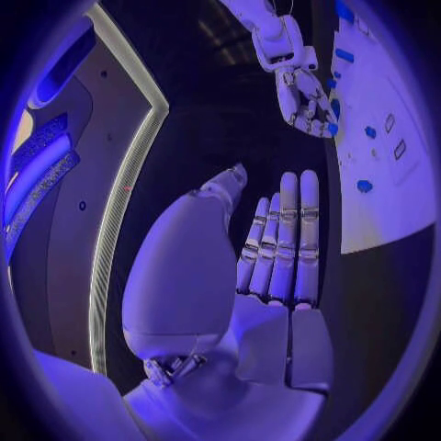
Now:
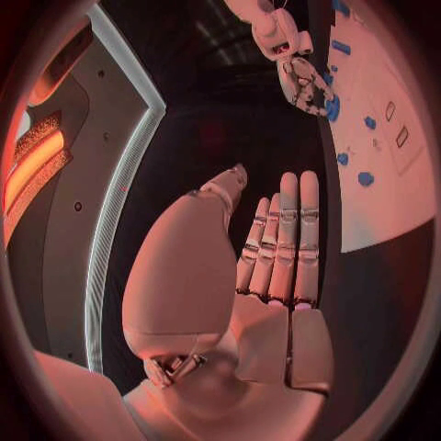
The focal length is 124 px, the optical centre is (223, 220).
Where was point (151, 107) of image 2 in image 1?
[154, 106]
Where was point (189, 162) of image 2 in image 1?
[193, 162]
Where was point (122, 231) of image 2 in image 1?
[126, 230]
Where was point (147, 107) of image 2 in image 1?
[150, 106]
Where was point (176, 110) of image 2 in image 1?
[179, 109]
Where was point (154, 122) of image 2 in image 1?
[158, 121]
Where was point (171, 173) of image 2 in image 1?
[174, 173]
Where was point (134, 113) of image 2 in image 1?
[137, 113]
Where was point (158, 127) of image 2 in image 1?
[161, 126]
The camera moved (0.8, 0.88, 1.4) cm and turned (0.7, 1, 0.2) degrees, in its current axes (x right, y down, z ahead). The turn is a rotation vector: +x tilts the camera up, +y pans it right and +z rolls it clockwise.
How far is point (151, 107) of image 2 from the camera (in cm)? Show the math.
Same point in image 1: (154, 106)
Lens distortion: too large to triangulate
Estimated depth ≈ 132.3 cm
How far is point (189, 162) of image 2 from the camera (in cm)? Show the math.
Same point in image 1: (193, 162)
Lens distortion: too large to triangulate
Estimated depth ≈ 95.6 cm
